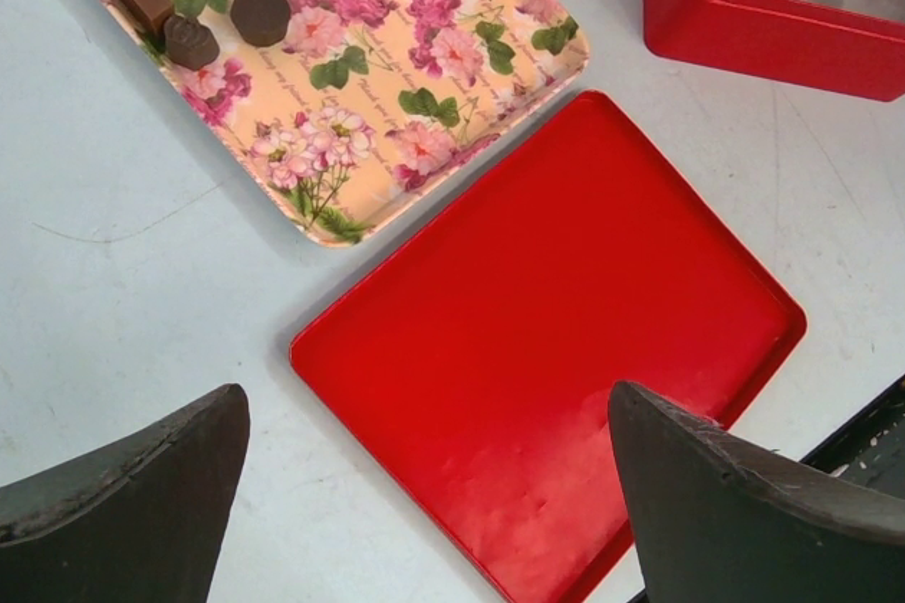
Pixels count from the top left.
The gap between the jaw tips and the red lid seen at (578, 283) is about 229 millimeters.
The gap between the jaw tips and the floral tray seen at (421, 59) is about 274 millimeters.
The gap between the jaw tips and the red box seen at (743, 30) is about 346 millimeters.
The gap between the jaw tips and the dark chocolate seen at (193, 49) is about 269 millimeters.
